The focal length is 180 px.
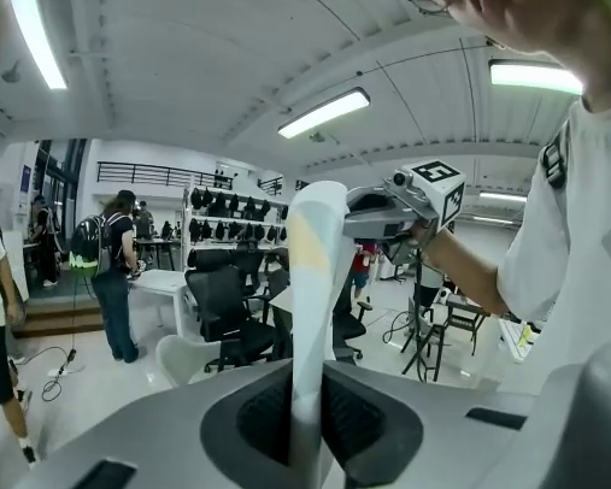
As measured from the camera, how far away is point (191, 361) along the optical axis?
0.714 m

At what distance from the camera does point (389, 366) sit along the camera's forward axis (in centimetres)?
164.8

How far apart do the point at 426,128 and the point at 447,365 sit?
10.276 ft

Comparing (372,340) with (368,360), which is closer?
(368,360)

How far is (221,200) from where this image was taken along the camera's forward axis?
2568 mm

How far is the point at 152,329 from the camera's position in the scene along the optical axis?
5.863 ft

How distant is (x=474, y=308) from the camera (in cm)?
176.4

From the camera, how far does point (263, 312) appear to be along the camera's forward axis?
5.200 ft

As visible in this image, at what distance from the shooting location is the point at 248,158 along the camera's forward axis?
11.291 feet

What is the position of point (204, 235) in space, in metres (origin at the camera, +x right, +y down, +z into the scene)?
(-1.436, -0.155, 2.423)

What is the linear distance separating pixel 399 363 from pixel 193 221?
3.190 meters

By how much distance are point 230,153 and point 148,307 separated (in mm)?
3062

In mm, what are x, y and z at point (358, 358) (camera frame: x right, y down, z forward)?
(615, 1307, 1796)

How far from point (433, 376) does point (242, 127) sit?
13.074 ft

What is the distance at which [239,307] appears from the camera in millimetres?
1591

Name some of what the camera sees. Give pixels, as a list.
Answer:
- cloth (316,275)

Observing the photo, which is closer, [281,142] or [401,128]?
[401,128]

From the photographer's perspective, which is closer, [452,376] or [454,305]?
[452,376]
